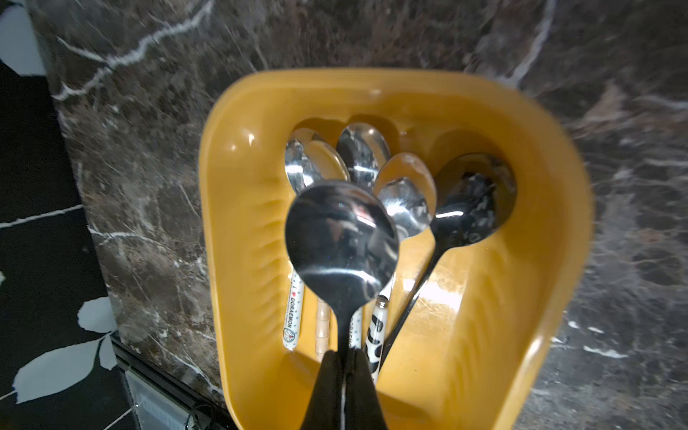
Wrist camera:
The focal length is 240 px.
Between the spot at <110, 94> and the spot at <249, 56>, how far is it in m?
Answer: 0.183
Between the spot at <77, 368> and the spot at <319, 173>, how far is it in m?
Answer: 0.528
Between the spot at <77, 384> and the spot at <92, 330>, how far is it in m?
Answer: 0.084
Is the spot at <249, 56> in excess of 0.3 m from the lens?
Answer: no
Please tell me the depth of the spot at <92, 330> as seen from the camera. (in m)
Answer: 0.385
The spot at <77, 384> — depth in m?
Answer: 0.384
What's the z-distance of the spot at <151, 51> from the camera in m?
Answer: 0.204
